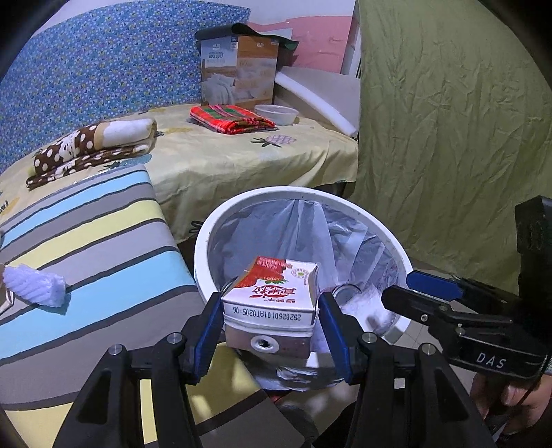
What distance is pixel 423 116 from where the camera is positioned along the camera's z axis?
0.60 metres

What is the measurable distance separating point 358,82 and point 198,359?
1103 mm

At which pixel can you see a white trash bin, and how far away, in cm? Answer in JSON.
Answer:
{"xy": [366, 214], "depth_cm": 28.2}

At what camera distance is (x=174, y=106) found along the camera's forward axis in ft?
3.41

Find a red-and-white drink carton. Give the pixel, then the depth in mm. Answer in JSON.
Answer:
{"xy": [273, 300], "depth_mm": 109}

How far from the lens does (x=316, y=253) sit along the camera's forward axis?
0.33 meters

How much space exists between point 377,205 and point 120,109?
153.9cm

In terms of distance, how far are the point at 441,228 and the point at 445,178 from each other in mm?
234

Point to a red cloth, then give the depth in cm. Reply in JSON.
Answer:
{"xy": [231, 119], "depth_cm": 70.0}

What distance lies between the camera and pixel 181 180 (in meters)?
0.47

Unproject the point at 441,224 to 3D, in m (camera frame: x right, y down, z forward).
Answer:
(0.767, -0.080, 0.746)

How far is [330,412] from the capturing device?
1.553ft

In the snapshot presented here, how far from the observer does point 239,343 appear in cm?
10.9

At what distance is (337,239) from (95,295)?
0.32 metres

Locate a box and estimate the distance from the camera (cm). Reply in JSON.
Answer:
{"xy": [238, 69], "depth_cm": 81.4}

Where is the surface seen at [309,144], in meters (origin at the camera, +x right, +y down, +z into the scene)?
(0.137, -0.365, 0.734)

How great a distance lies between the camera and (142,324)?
0.13 m

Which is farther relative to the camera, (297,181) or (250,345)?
(297,181)

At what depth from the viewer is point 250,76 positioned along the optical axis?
892mm

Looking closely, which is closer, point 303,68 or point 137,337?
point 137,337

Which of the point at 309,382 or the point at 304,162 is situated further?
the point at 304,162

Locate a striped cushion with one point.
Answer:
[90,241]

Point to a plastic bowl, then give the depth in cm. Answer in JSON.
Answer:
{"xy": [276, 114], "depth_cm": 91.1}
